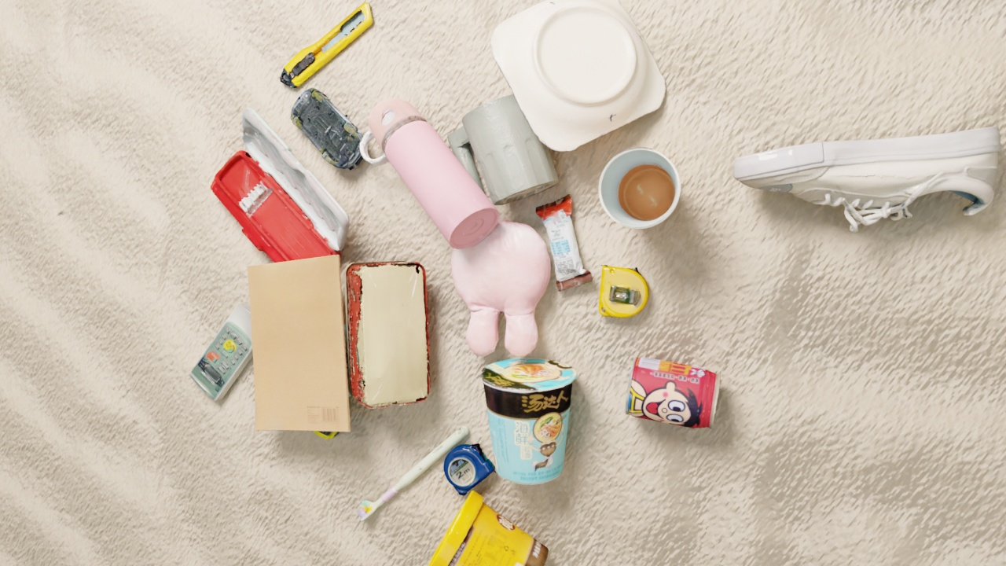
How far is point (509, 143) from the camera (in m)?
0.780
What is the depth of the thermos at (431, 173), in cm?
82.6
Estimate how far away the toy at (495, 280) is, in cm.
83.6
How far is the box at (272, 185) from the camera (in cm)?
90.8
